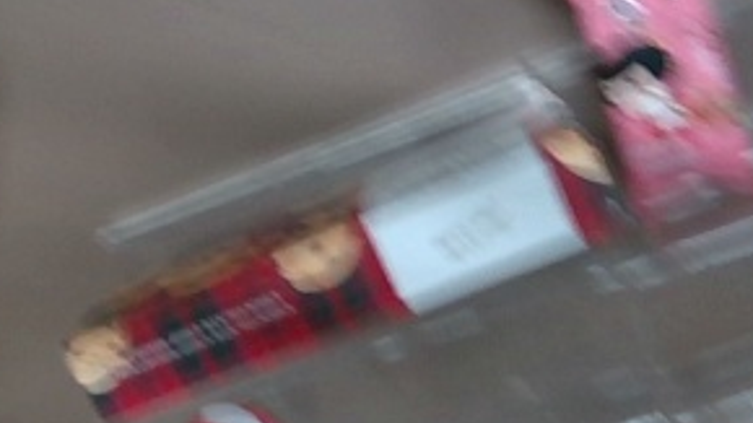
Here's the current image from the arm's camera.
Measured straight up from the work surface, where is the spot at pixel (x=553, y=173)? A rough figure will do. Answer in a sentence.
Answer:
Its height is 4 inches.
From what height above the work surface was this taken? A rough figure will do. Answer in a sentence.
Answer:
It's 20 inches up.
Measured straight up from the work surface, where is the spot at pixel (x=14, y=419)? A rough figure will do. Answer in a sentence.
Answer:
It's 0 inches up.
